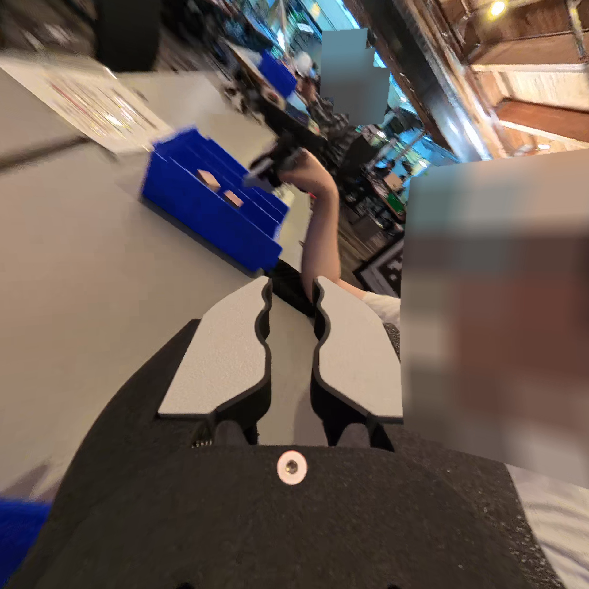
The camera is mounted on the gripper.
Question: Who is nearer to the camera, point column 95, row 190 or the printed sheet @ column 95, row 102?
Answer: Point column 95, row 190 is nearer the lens.

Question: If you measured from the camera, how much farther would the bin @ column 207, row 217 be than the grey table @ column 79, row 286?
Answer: Something like 172 millimeters.

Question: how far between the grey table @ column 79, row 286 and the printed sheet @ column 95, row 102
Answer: It comes to 478 millimeters.

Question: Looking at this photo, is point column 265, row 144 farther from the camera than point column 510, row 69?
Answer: no

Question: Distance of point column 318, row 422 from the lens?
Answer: Looks like 447 millimeters.

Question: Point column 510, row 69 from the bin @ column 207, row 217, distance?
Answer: Roughly 5553 millimeters in a straight line.

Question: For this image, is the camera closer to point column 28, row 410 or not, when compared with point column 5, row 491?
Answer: no

